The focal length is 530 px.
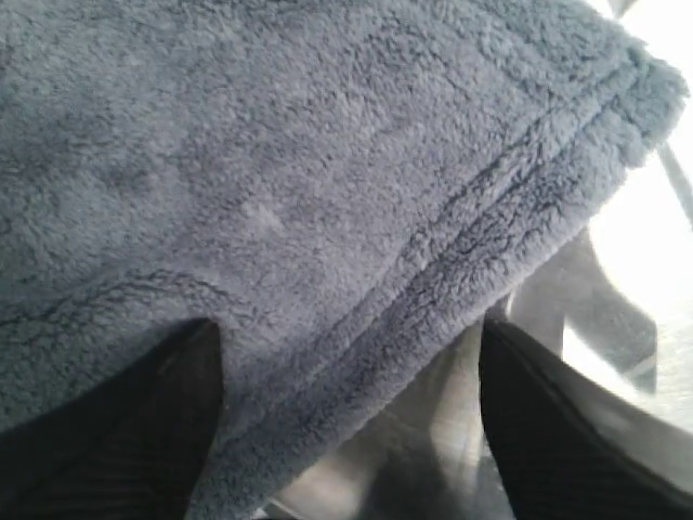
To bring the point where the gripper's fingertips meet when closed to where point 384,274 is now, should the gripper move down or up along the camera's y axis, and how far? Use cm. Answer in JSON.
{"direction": "up", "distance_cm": 2.5}

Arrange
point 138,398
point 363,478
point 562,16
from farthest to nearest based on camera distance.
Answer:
point 363,478, point 562,16, point 138,398

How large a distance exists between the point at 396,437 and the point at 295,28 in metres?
0.094

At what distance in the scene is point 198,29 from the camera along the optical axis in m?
0.111

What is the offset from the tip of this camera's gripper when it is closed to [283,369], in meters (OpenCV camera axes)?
(-0.016, -0.004, 0.002)

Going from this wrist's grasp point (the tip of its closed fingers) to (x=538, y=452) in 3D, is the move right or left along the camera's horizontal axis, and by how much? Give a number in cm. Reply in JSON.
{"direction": "right", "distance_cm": 3.0}

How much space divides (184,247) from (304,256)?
0.027 metres

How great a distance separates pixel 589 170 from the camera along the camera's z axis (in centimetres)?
10.6

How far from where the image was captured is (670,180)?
111 mm

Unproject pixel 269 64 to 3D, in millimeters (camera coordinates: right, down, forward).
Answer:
(-16, -36, 111)

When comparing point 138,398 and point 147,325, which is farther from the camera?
point 147,325

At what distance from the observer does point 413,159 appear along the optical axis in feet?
0.369

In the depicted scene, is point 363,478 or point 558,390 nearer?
point 558,390

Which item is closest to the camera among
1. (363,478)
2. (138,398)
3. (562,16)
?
(138,398)

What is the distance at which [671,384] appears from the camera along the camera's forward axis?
0.119m

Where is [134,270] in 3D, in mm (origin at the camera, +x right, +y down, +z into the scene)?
(-47, 7, 120)

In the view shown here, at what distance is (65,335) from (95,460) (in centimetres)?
6.4

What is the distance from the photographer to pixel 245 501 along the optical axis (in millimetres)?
119

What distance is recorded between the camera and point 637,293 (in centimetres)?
11.6

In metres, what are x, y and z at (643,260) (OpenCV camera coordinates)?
(0.064, 0.005, 0.115)

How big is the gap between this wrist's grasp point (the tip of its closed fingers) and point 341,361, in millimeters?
6

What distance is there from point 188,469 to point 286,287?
4.1cm

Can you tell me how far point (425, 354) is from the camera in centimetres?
11.9

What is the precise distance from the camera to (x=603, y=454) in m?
0.067

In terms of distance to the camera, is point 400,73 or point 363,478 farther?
point 363,478

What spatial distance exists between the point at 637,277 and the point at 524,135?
4.0 centimetres

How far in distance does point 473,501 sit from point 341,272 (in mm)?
64
